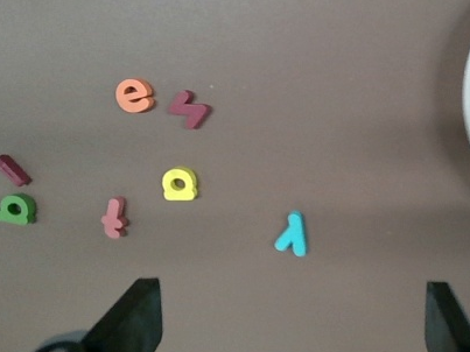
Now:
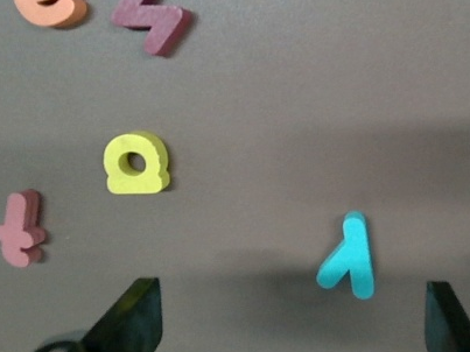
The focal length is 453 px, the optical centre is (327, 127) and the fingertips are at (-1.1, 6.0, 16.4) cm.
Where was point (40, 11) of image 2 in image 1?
[130, 104]
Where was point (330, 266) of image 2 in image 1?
[281, 239]
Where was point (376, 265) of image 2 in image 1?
[307, 238]
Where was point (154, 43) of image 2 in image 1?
[191, 123]
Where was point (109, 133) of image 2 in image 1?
[164, 167]
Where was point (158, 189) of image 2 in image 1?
[191, 198]
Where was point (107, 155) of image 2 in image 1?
[164, 180]
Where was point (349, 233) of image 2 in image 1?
[292, 222]
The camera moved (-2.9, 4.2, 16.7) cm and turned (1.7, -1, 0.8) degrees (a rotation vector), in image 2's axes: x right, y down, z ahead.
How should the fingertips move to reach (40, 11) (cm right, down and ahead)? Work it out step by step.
Match in image 1: (130, 104)
Lens distortion: small
With the camera's turn undone = (130, 104) rotated by (-1.7, 1, -0.8) degrees = (139, 120)
Parallax in y = 120 - 11 = 109 px
Pixels from centre = 120 - 127 = -7 px
Depth = (focal length * move down - pixels from centre * move ahead) / parallax = (453 * 4.2 - (-7) * 16.7) / 109 = (1902.6 - (-116.9)) / 109 = 2019.5 / 109 = 18.5 cm
Right of the camera: about -11.9 cm
Down from the camera: about -4.8 cm
Offset = (right, down, depth) - fingertips = (-11.9, -4.8, 18.5) - (-1.1, 6.0, 16.4) = (-10.8, -10.8, 2.1) cm
Between the fingers? no
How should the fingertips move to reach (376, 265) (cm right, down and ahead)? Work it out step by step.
Match in image 1: (307, 238)
Lens distortion: small
With the camera's turn undone = (307, 238) rotated by (-1.7, 1, -0.8) degrees = (316, 253)
Parallax in x = 316 - 376 = -60 px
Pixels from centre = 316 - 327 = -11 px
Depth = (focal length * move right - pixels from centre * move ahead) / parallax = (453 * (-2.9) - (-11) * 16.7) / (-60) = (-1313.7 - (-183.7)) / (-60) = -1130 / (-60) = 18.8 cm
Right of the camera = (x - centre x) * depth / focal length = (376 - 327) * 18.8 / 453 = 2.0 cm
Down from the camera = (y - centre y) * depth / focal length = (265 - 127) * 18.8 / 453 = 5.7 cm
Offset = (right, down, depth) - fingertips = (2.0, 5.7, 18.8) - (-1.1, 6.0, 16.4) = (3.1, -0.3, 2.4) cm
Between the fingers? no
